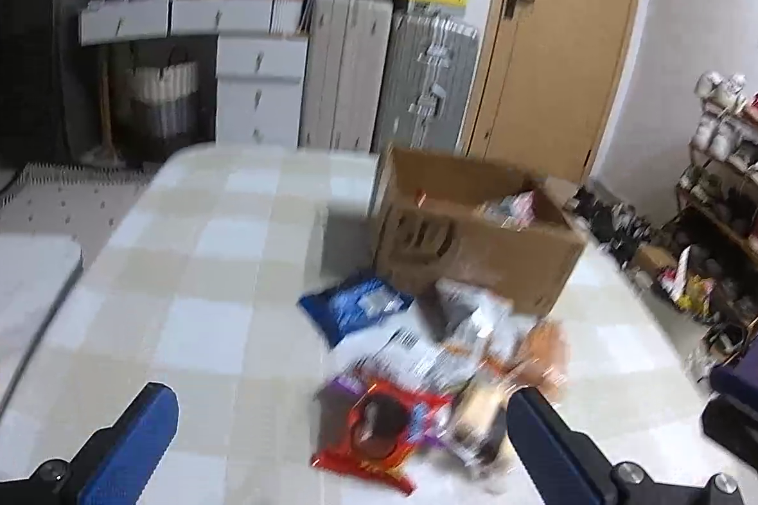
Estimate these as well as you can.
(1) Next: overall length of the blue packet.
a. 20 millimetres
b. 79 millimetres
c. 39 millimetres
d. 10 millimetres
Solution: b. 79 millimetres
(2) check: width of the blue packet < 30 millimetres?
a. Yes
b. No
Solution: b. No
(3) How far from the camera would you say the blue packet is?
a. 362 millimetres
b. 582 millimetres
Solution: a. 362 millimetres
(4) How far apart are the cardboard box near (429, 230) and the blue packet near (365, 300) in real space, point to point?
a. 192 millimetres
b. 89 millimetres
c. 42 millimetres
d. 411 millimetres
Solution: b. 89 millimetres
